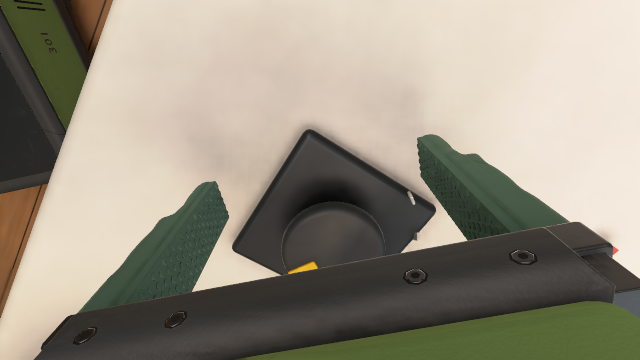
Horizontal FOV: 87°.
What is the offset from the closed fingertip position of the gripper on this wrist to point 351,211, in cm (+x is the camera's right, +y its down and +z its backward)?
(1.9, 1.9, -0.7)

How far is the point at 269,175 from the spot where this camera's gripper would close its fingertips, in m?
0.05

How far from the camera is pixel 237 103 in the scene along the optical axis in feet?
0.67

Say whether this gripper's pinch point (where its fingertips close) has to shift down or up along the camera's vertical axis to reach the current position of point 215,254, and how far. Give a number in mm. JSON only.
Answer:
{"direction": "down", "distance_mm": 55}

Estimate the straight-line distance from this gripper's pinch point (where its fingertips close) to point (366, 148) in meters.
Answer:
0.05

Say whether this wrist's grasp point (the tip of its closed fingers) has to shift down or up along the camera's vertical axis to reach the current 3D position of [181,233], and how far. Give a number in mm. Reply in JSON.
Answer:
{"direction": "down", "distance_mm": 22}

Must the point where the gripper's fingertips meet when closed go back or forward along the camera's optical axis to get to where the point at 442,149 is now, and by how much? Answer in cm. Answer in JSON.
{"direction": "back", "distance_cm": 3.4}

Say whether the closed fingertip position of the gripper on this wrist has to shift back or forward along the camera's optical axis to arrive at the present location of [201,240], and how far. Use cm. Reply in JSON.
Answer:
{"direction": "back", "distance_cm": 3.3}

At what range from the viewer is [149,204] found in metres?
0.23

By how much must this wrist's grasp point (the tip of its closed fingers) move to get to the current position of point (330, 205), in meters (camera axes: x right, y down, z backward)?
(0.007, 0.015, -0.008)

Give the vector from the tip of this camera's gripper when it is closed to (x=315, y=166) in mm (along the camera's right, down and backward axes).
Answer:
(-2, -8, -22)

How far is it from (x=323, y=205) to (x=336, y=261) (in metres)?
0.04

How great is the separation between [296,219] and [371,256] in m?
0.05

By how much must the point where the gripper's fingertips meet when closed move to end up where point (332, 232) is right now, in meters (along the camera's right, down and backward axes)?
(0.008, 0.031, -0.011)

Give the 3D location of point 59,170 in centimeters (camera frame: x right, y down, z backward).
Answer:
(-17.0, -0.6, -22.0)

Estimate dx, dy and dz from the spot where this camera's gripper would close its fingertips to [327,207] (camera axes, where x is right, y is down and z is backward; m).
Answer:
(0.005, 0.016, -0.007)

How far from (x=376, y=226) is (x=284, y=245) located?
0.06 meters

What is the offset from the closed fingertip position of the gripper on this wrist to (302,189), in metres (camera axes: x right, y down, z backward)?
(-0.010, 0.007, -0.028)

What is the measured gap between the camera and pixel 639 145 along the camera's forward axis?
21.5 centimetres

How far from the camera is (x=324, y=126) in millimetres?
208
